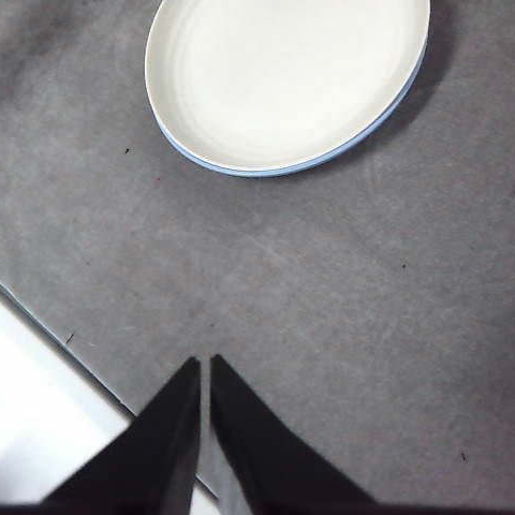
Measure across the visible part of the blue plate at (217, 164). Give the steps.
Physical size: about 18.7 cm
Edge pixels: (146, 88), (409, 88)
Size in pixels = 409 - 146 = 263 px
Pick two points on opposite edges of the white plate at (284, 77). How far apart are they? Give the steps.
Physical size: about 18.7 cm
Edge pixels: (146, 88), (408, 88)
Size in pixels = 408 - 146 = 262 px
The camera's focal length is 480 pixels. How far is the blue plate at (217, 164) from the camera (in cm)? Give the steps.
Depth = focal length * physical size / size in pixels = 480 * 18.7 / 263 = 34.1 cm
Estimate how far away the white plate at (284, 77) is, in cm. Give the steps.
Depth = focal length * physical size / size in pixels = 480 * 18.7 / 262 = 34.3 cm
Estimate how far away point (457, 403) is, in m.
0.265
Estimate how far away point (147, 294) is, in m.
0.354
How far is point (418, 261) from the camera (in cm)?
29.4
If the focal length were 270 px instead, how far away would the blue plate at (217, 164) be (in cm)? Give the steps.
Depth = focal length * physical size / size in pixels = 270 * 18.7 / 263 = 19.2 cm
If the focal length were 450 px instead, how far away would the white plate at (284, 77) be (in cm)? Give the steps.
Depth = focal length * physical size / size in pixels = 450 * 18.7 / 262 = 32.1 cm
